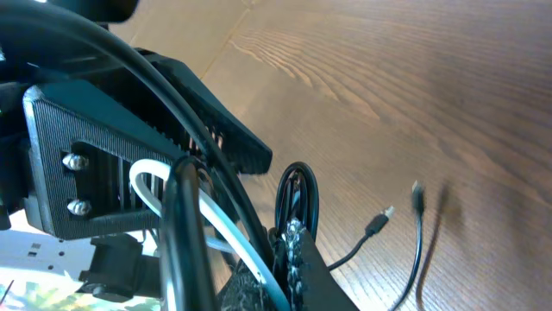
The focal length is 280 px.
[request] Which is farther from the spot the photo was taken from, the surface at (261,266) or the surface at (74,192)?
[reply] The surface at (74,192)
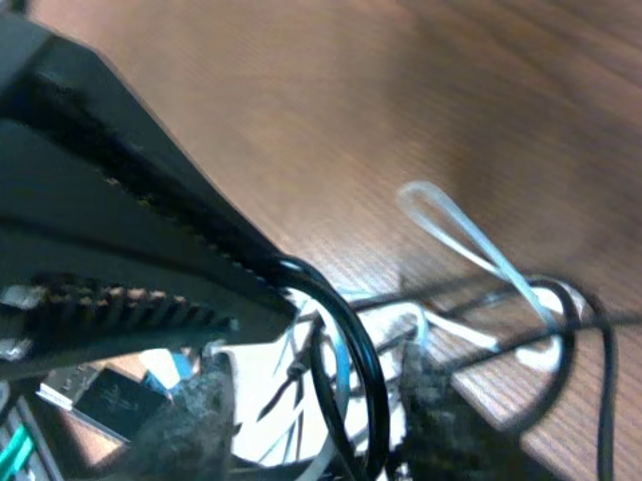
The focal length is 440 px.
[request] Which is farther from the spot the photo was taken from, the surface at (158,199) or the surface at (274,35)?
[reply] The surface at (274,35)
